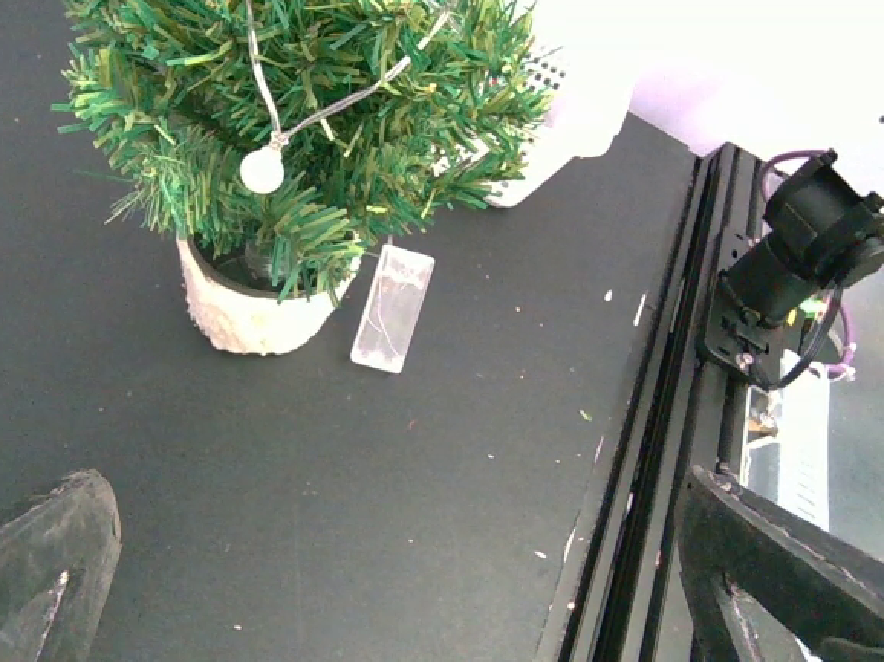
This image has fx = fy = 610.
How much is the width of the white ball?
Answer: 0.015m
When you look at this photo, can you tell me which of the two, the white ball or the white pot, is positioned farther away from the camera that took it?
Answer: the white pot
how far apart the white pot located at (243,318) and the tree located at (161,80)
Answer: 0.136m
